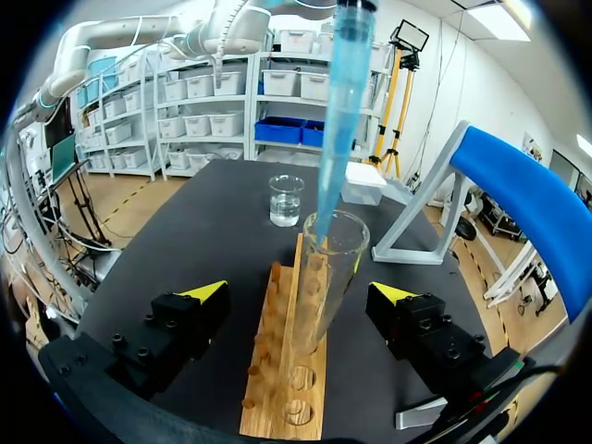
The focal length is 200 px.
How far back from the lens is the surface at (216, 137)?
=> 169.2 centimeters, roughly.
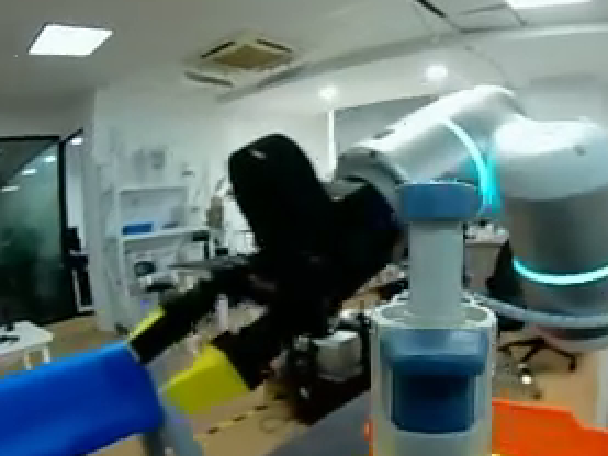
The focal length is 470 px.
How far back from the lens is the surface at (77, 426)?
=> 28.7 centimeters, roughly.
